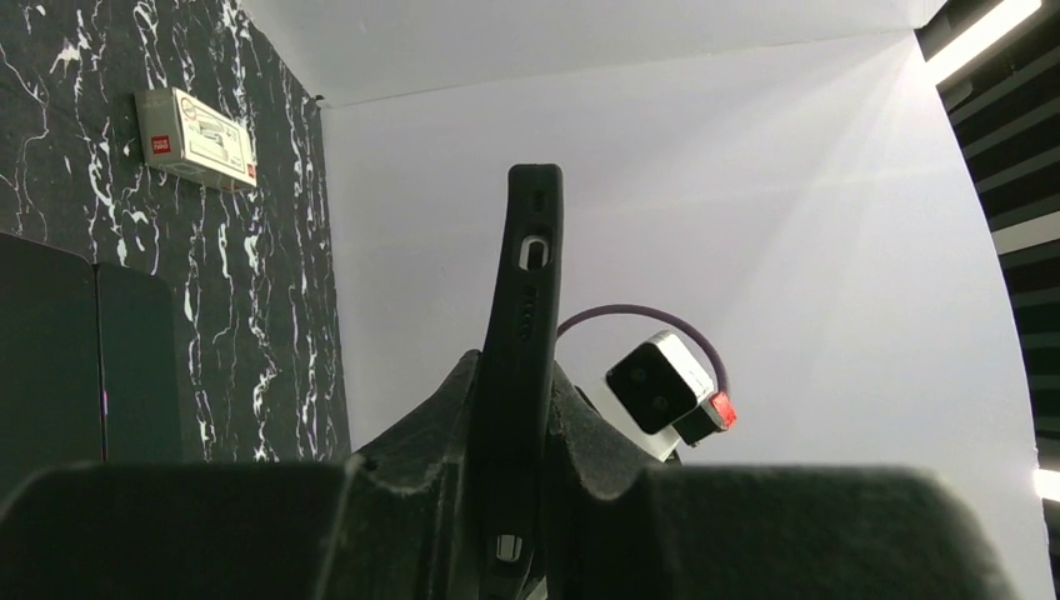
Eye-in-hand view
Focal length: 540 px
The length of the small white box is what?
4.1 inches
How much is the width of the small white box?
2.4 inches
